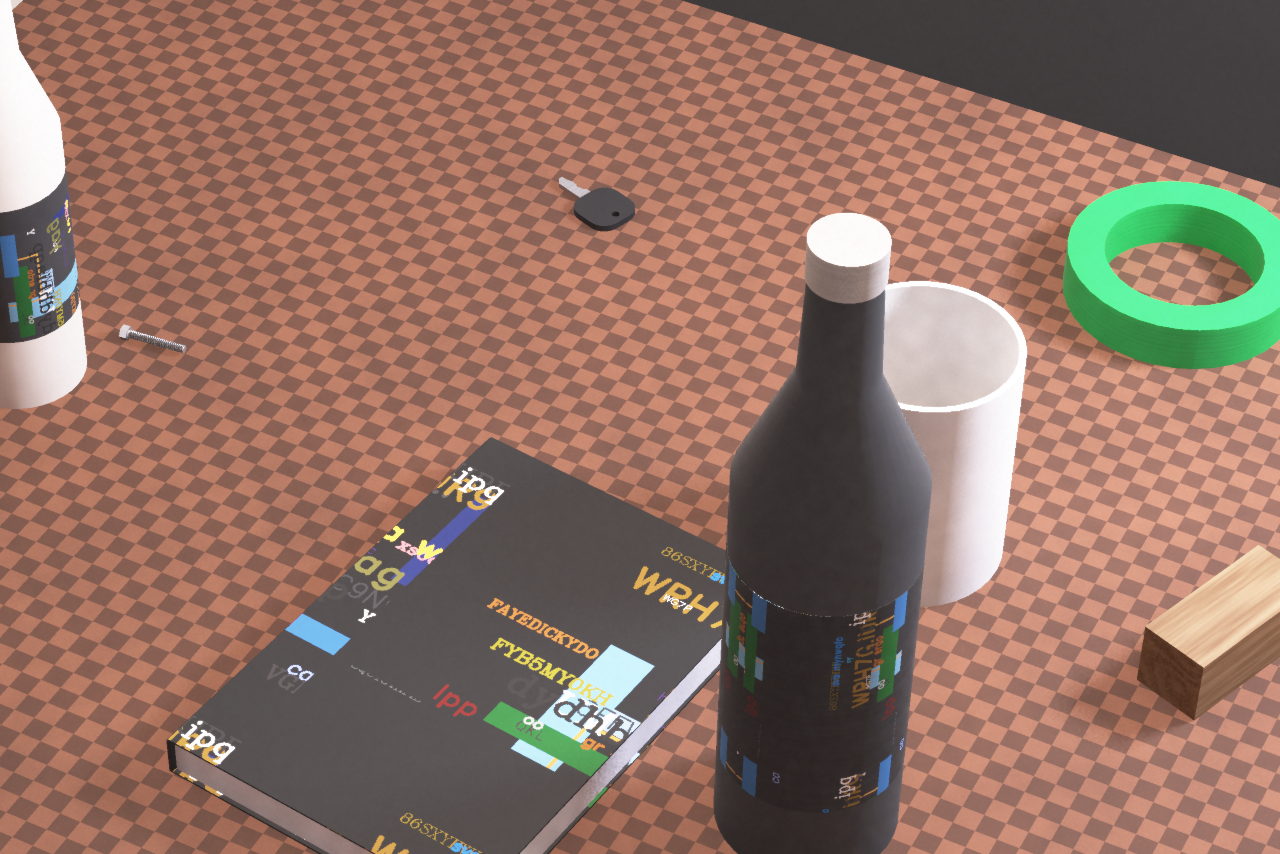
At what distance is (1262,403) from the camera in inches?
65.33

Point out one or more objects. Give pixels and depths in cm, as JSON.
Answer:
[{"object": "book", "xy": [469, 672], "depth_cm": 149.5}, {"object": "bottle", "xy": [823, 577], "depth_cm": 132.7}]

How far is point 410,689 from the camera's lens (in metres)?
1.49

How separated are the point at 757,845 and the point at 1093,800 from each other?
0.477 ft

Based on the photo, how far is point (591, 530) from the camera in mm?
1559

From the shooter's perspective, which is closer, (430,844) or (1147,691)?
(430,844)

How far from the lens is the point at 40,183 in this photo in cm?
156.4

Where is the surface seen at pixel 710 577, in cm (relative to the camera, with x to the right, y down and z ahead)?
(3.0, 6.5, 153.9)

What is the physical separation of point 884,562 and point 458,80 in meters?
0.58

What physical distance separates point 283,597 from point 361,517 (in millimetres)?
59

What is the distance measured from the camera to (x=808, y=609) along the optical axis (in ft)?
4.39

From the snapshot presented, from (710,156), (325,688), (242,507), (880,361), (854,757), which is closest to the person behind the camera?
(880,361)

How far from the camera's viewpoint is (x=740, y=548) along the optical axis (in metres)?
1.34

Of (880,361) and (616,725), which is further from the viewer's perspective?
(616,725)

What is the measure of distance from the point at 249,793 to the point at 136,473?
21.2 cm

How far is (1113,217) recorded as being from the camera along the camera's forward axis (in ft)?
5.64

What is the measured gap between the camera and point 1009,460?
60.23 inches

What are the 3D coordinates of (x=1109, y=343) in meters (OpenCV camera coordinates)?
(0.221, -0.039, 1.685)
